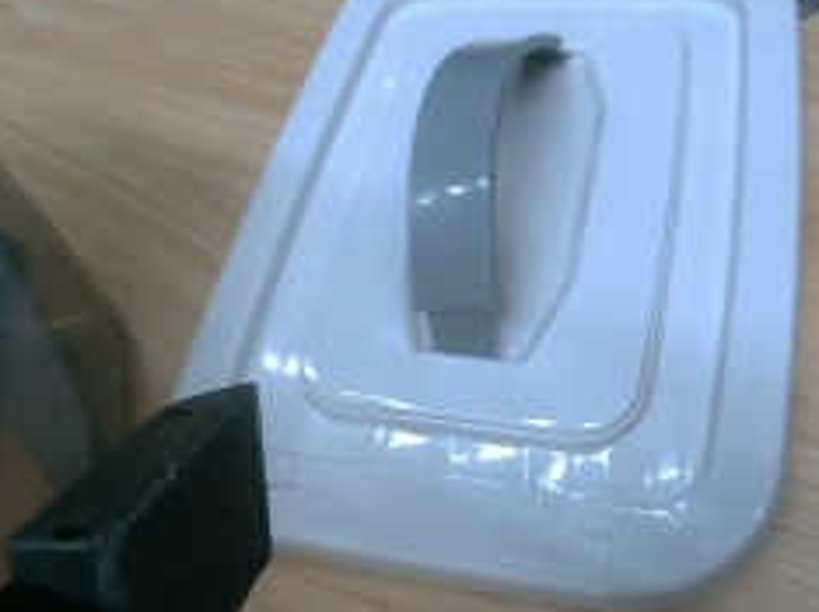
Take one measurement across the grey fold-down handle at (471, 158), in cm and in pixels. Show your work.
Physical size ≈ 9.0 cm
Edge pixels: (433, 343), (496, 42)
Size in the image = √((496 − 433)² + (343 − 42)²) = 308 px
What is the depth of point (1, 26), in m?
0.340
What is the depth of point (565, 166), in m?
0.244
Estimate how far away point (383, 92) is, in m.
0.278
